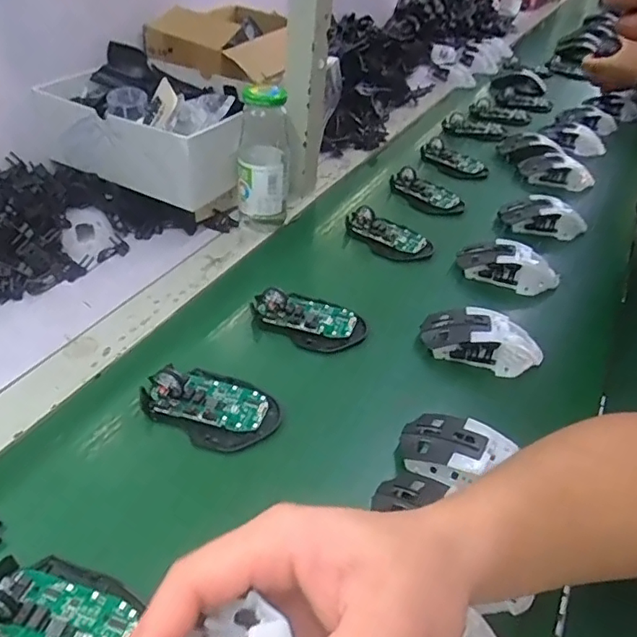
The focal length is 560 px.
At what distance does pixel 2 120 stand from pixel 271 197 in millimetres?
333

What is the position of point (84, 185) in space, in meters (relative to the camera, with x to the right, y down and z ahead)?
(-0.277, -0.157, 0.656)

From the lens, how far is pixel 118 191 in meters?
0.675

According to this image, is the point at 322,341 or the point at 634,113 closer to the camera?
the point at 322,341

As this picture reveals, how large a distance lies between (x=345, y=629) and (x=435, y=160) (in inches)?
31.77

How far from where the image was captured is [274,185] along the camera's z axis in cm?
66.0

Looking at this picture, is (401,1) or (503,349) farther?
(401,1)

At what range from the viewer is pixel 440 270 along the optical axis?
2.166 ft

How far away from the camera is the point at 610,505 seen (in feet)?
0.932

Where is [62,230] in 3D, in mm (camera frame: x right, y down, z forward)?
(-287, -98, 619)

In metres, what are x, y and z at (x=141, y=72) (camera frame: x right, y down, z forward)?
(-0.239, -0.332, 0.750)

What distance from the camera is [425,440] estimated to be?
1.439ft

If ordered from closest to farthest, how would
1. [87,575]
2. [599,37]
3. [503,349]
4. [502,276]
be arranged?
[87,575] → [503,349] → [502,276] → [599,37]

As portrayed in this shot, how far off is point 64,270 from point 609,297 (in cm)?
61.0

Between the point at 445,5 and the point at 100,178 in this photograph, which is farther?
the point at 445,5

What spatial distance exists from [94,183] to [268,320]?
29.4 cm

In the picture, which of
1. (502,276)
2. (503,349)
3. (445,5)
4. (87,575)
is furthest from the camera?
(445,5)

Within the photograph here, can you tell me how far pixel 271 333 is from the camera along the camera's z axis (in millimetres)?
558

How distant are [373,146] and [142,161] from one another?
1.462ft

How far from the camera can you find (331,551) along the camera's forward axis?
20.9cm

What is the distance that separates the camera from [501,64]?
4.171 feet

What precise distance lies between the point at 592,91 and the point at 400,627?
117.0cm

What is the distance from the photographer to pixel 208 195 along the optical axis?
0.660m
